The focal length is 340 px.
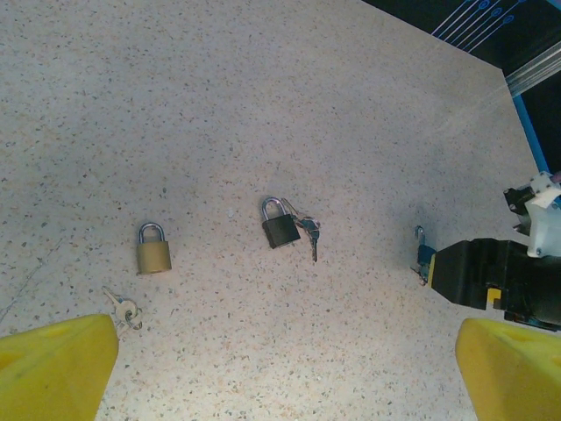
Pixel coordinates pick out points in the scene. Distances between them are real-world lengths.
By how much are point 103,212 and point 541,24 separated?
83.7 cm

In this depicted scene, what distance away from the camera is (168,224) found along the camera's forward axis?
0.300 meters

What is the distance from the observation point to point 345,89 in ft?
1.571

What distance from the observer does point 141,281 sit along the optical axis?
0.898ft

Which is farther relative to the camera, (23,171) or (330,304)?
(330,304)

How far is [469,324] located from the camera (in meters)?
0.088

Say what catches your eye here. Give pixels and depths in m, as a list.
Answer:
- brass padlock [153, 253]: 0.276 m
- black padlock [280, 230]: 0.337 m

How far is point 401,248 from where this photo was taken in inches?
16.57

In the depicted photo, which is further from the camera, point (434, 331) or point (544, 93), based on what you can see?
point (544, 93)

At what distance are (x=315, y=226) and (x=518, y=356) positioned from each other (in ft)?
0.979

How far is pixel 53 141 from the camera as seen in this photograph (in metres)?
0.279

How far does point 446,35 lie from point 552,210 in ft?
1.652

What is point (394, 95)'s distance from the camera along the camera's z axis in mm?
530

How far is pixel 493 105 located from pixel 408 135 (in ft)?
1.024

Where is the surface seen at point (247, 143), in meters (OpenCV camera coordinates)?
(-0.035, -0.072, 0.369)

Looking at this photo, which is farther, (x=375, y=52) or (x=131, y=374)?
(x=375, y=52)

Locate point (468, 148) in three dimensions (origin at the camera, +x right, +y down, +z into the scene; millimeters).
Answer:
(322, -105, 579)

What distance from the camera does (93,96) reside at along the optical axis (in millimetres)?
308
